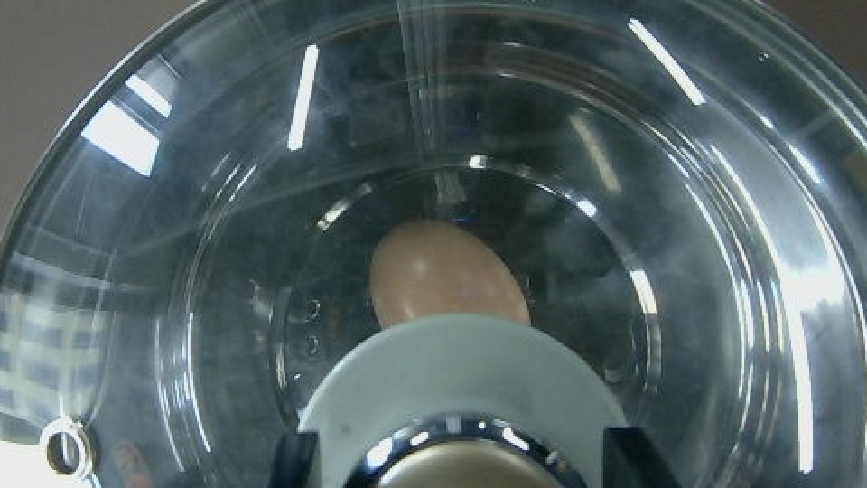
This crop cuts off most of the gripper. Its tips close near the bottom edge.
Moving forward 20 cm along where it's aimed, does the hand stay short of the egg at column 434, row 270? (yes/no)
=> no
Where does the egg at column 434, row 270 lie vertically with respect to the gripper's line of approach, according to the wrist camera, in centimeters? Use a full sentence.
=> Aligning the fingers with the egg at column 434, row 270, as seen in the wrist camera, takes a vertical move of 1.8 cm up.
